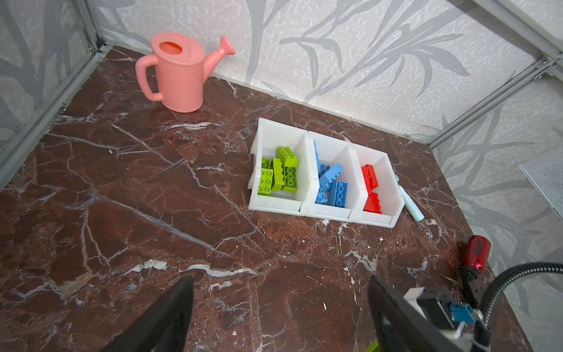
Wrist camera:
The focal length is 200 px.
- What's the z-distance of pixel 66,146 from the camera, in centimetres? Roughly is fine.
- 34 cm
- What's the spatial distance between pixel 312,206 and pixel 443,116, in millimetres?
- 726 mm
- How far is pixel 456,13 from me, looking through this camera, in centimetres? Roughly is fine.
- 51 cm
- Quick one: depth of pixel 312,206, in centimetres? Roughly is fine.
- 41 cm
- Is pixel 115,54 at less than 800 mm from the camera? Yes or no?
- yes
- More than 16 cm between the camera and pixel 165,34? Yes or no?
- yes
